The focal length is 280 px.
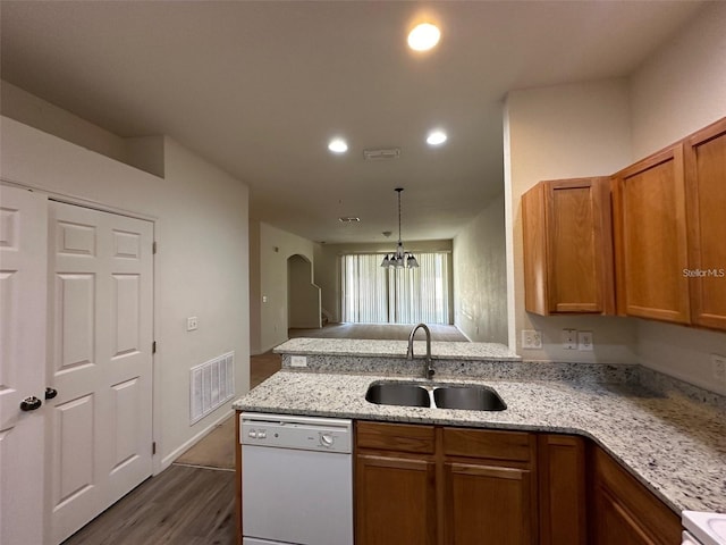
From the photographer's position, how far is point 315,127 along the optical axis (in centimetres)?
233

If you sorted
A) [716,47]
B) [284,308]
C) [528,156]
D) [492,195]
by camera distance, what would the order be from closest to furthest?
[716,47], [528,156], [492,195], [284,308]

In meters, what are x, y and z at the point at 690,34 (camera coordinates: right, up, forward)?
(1.61, 1.17, 1.39)

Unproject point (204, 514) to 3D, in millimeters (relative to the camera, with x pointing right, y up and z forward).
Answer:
(-1066, -1631, 1909)

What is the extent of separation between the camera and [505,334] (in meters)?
4.13

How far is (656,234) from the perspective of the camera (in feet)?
4.30

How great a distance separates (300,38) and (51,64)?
147cm

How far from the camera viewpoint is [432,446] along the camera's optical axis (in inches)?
53.2

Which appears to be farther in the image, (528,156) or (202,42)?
(528,156)

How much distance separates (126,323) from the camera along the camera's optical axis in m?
2.09

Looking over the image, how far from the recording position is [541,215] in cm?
165

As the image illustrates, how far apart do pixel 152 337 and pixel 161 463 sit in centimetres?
106

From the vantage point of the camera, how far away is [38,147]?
1577 mm

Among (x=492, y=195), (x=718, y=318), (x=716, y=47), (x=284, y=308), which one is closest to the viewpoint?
(x=718, y=318)

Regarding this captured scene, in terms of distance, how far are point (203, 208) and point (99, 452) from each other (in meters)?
2.11

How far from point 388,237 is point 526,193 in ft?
21.2

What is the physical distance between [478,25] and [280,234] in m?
6.03

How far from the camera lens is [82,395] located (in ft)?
5.91

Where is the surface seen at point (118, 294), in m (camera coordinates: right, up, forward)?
(-1.75, -0.16, 2.03)

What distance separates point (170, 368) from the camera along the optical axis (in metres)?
2.46

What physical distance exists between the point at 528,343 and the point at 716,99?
1.48m

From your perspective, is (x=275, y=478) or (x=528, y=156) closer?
(x=275, y=478)

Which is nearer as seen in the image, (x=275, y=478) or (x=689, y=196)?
(x=689, y=196)
